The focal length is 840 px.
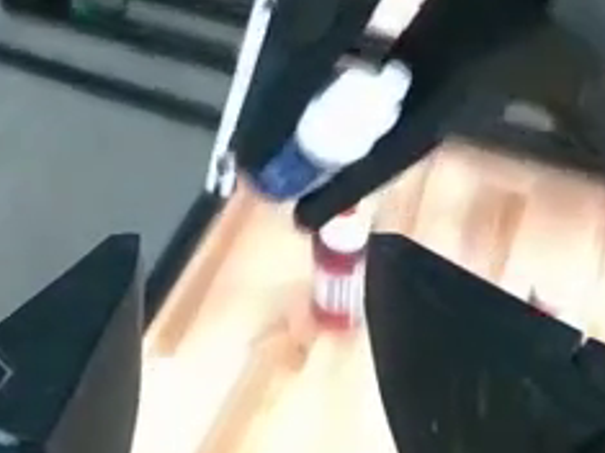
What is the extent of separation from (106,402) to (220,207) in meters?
0.512

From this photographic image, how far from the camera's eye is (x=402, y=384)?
0.342 feet

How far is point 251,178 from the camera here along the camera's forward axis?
0.193 metres

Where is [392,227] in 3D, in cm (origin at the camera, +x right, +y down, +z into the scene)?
(5.8, 0.0, 57.9)

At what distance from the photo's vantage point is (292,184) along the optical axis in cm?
19.1

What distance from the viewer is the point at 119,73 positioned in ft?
6.264

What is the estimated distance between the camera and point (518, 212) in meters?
0.587

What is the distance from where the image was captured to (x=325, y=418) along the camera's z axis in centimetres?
49.6

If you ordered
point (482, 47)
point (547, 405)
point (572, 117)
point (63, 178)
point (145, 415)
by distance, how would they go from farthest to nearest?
point (63, 178), point (572, 117), point (145, 415), point (482, 47), point (547, 405)

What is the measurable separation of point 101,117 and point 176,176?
256mm

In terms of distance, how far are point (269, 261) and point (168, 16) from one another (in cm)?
25.6

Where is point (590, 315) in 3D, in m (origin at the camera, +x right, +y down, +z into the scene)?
(0.171, 0.052, 0.540)

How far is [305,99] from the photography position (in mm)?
177

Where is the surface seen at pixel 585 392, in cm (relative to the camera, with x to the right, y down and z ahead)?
(2.2, 1.3, 7.3)

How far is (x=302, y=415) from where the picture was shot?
497 millimetres

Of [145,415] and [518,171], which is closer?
[145,415]

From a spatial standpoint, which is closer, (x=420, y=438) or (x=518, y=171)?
(x=420, y=438)

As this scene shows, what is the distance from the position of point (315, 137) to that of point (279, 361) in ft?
1.156

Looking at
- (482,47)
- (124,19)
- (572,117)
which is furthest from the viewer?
(124,19)

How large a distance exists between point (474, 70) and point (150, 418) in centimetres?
37.1

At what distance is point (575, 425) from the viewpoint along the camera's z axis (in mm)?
69

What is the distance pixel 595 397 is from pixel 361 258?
40.4 cm
